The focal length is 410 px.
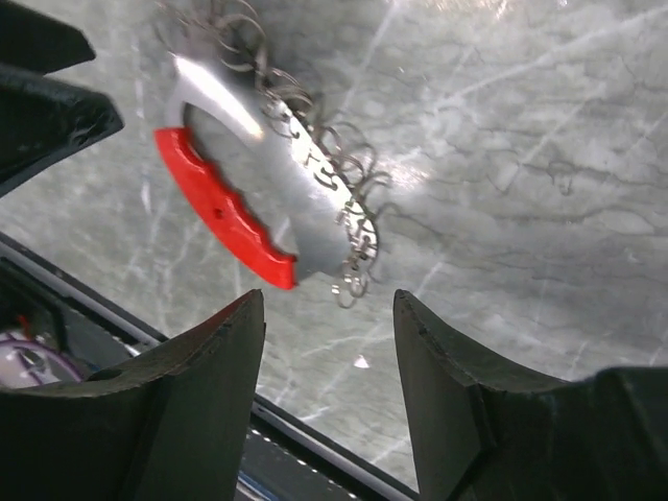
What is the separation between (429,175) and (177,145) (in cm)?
14.3

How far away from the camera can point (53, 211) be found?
1.140 feet

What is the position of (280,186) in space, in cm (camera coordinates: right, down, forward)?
(-3.2, -3.2, 21.3)

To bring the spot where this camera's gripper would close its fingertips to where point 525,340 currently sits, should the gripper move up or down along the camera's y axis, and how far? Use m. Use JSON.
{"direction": "down", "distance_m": 0.021}

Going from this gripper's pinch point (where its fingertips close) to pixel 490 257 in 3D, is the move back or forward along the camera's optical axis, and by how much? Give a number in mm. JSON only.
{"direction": "forward", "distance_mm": 21}

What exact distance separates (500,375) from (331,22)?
0.155 metres

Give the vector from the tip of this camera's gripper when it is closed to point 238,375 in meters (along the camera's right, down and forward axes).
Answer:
(-0.023, 0.016, -0.038)

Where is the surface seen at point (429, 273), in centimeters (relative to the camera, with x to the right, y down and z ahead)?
(4.0, 1.2, 18.7)

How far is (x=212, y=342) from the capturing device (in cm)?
9.5

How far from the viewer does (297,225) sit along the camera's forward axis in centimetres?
21.6

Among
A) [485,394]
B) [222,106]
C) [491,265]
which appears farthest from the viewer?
[222,106]

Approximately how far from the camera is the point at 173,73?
223 mm

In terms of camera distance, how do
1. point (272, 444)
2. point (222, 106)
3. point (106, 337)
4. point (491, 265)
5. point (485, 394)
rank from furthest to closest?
point (106, 337)
point (272, 444)
point (222, 106)
point (491, 265)
point (485, 394)

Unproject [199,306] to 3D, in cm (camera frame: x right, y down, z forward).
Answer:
(-9.9, 4.0, 28.6)

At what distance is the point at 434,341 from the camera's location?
95 mm

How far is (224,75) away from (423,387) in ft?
0.595

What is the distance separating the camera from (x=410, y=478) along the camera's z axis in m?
0.240

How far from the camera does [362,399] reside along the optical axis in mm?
237

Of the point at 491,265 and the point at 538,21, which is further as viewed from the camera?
the point at 491,265

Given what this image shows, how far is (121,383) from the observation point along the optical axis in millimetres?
67

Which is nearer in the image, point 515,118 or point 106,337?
point 515,118

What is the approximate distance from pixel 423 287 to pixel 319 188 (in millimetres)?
69

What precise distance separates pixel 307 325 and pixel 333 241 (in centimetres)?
5.9

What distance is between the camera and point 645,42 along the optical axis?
0.403 ft

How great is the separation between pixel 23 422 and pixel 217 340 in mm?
55

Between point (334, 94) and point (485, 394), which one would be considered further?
point (334, 94)

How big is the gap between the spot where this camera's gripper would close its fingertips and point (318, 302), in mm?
79
